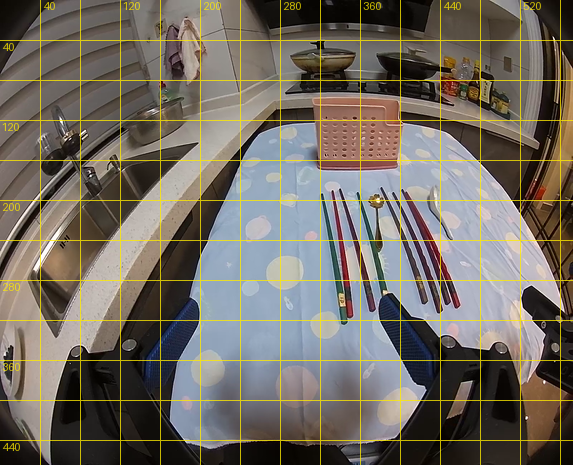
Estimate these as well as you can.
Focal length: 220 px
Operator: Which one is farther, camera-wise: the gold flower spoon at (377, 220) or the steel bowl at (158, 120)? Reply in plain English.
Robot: Of the gold flower spoon at (377, 220) and the steel bowl at (158, 120), the camera is farther from the steel bowl.
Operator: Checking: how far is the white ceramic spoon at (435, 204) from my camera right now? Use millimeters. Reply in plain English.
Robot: The distance between the lens and the white ceramic spoon at (435, 204) is 334 millimetres.
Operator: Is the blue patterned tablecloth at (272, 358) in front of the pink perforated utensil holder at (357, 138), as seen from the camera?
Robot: Yes
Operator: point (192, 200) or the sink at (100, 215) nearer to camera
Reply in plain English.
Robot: In the depth comparison of point (192, 200) and the sink at (100, 215), the closer one is point (192, 200).
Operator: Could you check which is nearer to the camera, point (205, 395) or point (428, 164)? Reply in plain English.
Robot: Of point (205, 395) and point (428, 164), the shallower in depth is point (205, 395).
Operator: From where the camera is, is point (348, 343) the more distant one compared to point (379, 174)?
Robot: No
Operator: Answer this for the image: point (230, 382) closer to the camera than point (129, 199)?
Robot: Yes
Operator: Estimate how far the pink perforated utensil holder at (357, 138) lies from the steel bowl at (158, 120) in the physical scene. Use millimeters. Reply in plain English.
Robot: The direct distance between the steel bowl at (158, 120) and the pink perforated utensil holder at (357, 138) works out to 691 millimetres.
